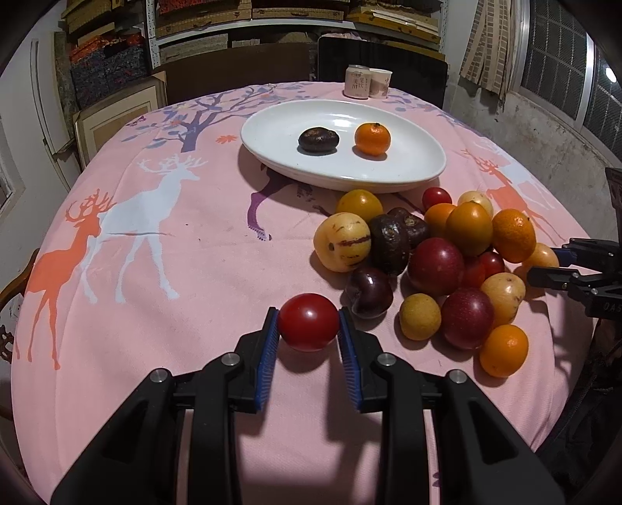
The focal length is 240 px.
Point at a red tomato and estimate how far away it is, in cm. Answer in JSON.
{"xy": [308, 321], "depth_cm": 10.5}
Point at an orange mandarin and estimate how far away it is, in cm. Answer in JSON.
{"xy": [372, 138], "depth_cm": 24.8}
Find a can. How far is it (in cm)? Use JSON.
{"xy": [355, 81], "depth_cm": 46.6}
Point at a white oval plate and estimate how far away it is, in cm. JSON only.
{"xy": [412, 163], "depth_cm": 26.7}
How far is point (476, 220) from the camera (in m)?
0.13
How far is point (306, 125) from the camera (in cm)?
32.4
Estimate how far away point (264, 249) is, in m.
0.18
